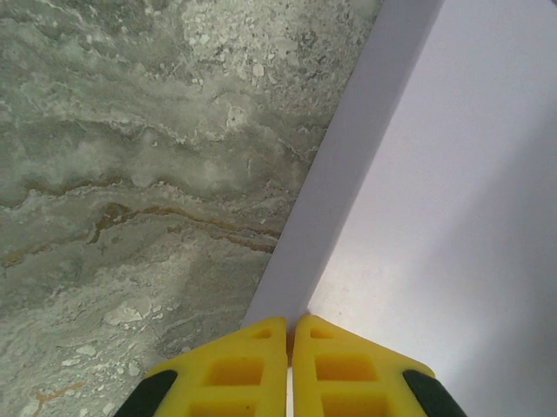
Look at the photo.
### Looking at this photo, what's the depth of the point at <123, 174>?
approximately 10.4 cm

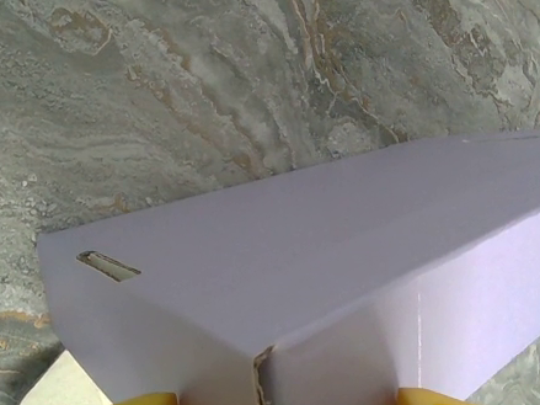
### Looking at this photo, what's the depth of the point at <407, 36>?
approximately 30.3 cm

